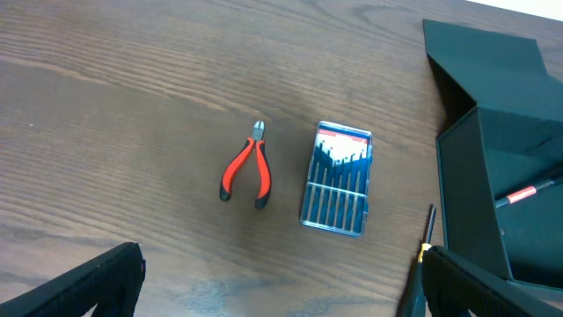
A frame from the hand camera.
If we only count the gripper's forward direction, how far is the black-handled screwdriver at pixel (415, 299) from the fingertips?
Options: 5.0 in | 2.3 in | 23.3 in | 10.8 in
5.0 in

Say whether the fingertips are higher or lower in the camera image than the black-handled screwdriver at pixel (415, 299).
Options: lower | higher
higher

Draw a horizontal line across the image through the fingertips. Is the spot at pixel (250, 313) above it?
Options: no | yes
no

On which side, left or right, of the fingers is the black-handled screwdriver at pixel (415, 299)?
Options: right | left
right

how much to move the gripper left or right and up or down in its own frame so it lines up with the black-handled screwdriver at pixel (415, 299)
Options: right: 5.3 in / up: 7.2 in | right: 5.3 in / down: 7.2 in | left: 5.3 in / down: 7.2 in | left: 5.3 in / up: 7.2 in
right: 5.3 in / down: 7.2 in

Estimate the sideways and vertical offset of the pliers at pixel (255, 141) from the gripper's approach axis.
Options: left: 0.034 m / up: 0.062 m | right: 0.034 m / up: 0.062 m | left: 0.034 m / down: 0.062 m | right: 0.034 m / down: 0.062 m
left: 0.034 m / down: 0.062 m

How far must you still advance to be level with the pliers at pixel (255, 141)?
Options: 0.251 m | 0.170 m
0.251 m

